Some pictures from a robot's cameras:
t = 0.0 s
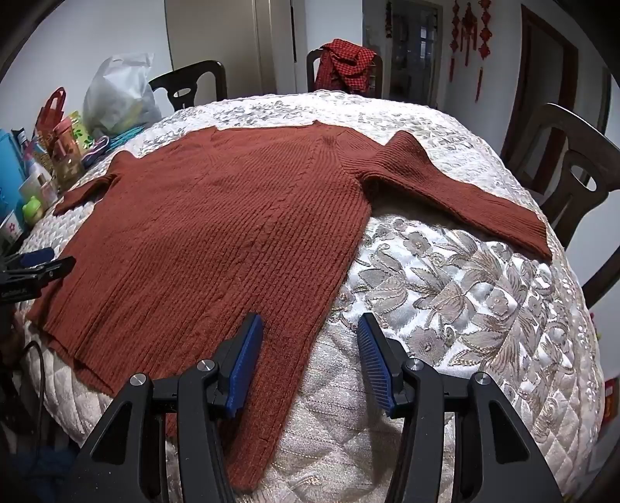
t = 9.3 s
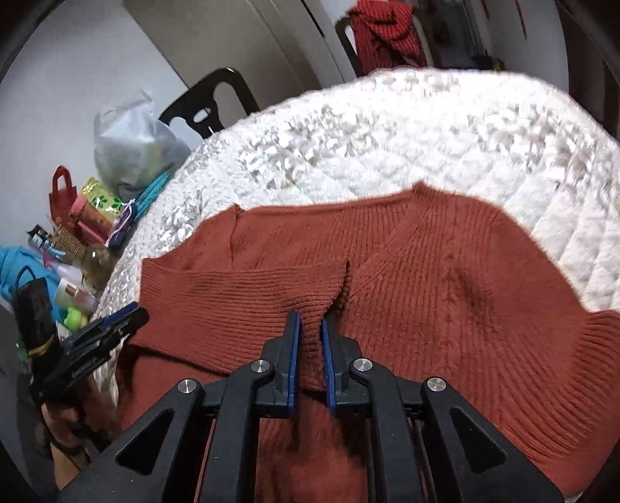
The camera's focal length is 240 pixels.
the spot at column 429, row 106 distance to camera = 229 millimetres.
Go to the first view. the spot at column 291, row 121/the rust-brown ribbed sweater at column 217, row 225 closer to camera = The rust-brown ribbed sweater at column 217, row 225.
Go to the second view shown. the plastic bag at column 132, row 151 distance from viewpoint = 569 millimetres.
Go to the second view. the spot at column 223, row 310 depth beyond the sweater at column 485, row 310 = 81 millimetres.
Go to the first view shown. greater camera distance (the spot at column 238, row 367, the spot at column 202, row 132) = The spot at column 202, row 132.
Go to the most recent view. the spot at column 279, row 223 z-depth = 207 millimetres.
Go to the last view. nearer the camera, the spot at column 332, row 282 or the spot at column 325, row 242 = The spot at column 332, row 282.
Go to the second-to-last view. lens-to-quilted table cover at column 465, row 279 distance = 142 millimetres.
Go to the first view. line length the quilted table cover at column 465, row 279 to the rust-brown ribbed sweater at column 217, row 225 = 187 millimetres.
